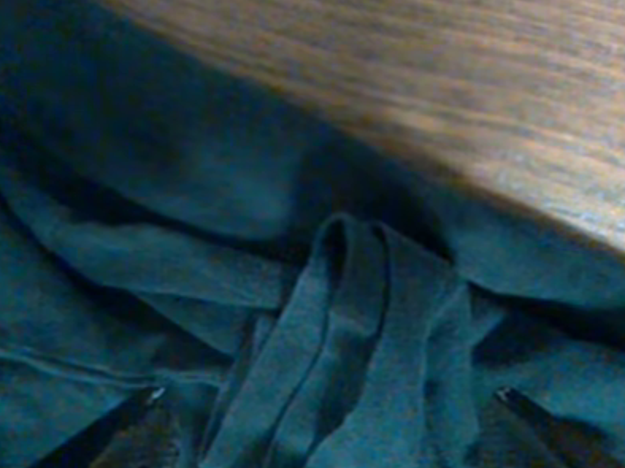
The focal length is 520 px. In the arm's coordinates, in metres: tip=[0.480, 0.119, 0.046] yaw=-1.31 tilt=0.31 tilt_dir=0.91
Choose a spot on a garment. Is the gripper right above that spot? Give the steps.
Garment: at (111, 230)
Going straight down, the gripper lands at: (351, 348)
Error right in the picture ≈ -0.066 m
Error up in the picture ≈ 0.025 m
Picture right, in the arm's axes = (cos(yaw), sin(yaw)) = (cos(-1.31), sin(-1.31)) = (0.258, -0.966)
Picture up, in the arm's axes = (-sin(yaw), cos(yaw)) = (0.966, 0.258)
Move = error right · picture right + error up · picture up = -0.066 · (0.258, -0.966) + 0.025 · (0.966, 0.258) = (0.007, 0.070) m
Target = tip + move = (0.480, 0.119) + (0.007, 0.070) = (0.487, 0.189) m
Distance to move = √(0.007² + 0.070²) = 0.070 m
Lined up (within 0.02 m)? 0.070 ≥ 0.02, so no
